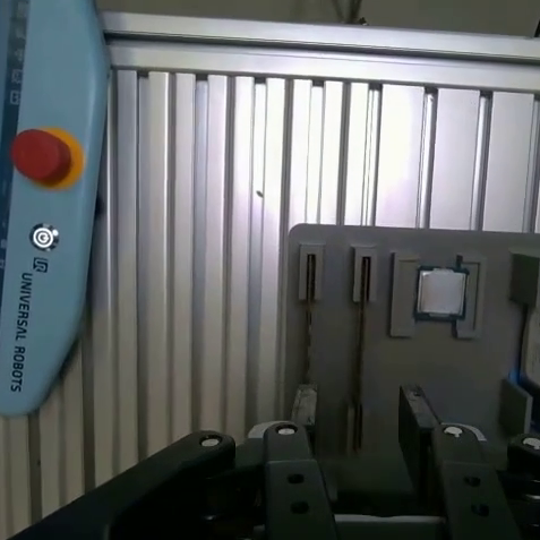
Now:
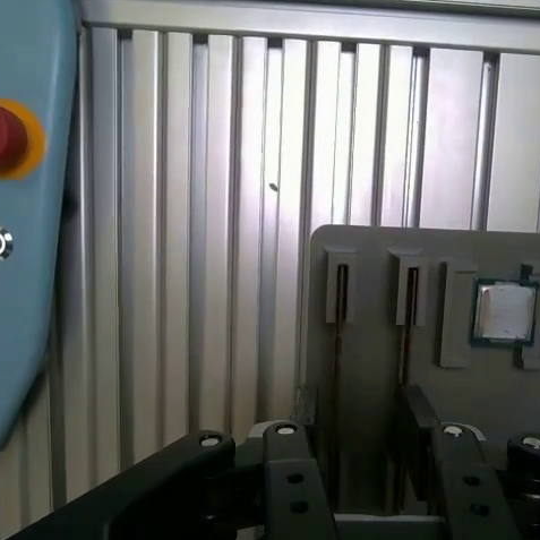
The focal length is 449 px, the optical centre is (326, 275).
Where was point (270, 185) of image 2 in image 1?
[256, 192]
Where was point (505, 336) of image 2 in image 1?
[442, 311]
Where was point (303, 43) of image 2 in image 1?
[282, 81]
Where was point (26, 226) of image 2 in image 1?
[68, 225]
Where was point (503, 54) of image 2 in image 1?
[440, 89]
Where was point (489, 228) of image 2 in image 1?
[432, 226]
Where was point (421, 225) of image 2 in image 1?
[377, 224]
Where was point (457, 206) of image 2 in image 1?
[406, 209]
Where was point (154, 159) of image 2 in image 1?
[165, 172]
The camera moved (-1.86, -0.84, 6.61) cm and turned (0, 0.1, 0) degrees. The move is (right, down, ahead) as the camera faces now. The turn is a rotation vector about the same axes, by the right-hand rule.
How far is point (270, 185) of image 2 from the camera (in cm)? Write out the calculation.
In image 1: (256, 192)
Lens distortion: small
Without the rotation = (256, 192) rotated by (0, -0.1, 0) degrees = (255, 192)
Disparity in x = 255 − 270 = -15 px
Pixels from centre = 255 − 326 = -71 px
Depth = (focal length × move right − pixels from centre × move ahead) / disparity = (449 × (-1.86) − (-71) × 6.61) / (-15) = (-835.14 − (-469.31)) / (-15) = -365.83 / (-15) = 24.4 cm
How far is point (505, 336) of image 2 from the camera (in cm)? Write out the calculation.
In image 1: (442, 311)
Lens distortion: small
Without the rotation = (442, 311) rotated by (0, -0.1, 0) degrees = (441, 311)
Disparity in x = 441 − 505 = -64 px
Pixels from centre = 441 − 326 = 115 px
Depth = (focal length × move right − pixels from centre × move ahead) / disparity = (449 × (-1.86) − 115 × 6.61) / (-64) = (-835.14 − 760.15) / (-64) = -1595.29 / (-64) = 24.9 cm
